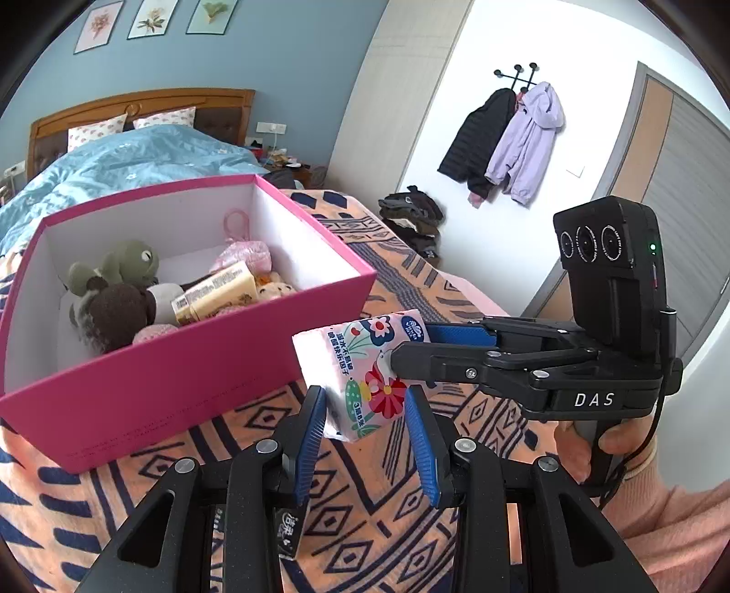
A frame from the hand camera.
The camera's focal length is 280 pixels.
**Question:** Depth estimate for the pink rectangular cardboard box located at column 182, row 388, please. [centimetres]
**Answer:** 14.4 centimeters.

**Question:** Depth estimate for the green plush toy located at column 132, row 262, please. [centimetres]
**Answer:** 20.1 centimeters.

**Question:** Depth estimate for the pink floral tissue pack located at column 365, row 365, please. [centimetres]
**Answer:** 12.5 centimeters.

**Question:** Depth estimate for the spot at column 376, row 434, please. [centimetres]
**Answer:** 23.4 centimeters.

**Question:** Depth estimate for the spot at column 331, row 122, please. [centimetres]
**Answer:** 194.9 centimeters.

